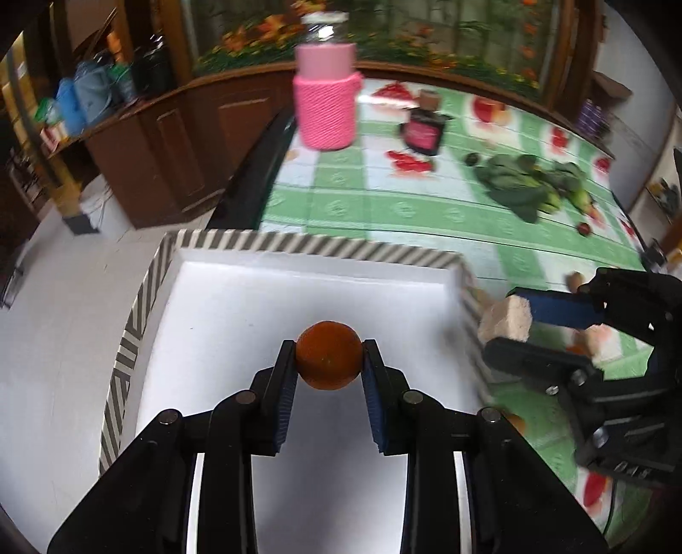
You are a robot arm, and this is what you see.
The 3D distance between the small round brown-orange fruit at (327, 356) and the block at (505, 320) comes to 8 centimetres.
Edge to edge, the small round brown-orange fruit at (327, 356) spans 3 centimetres.
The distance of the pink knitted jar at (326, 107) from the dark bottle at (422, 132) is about 13 centimetres.
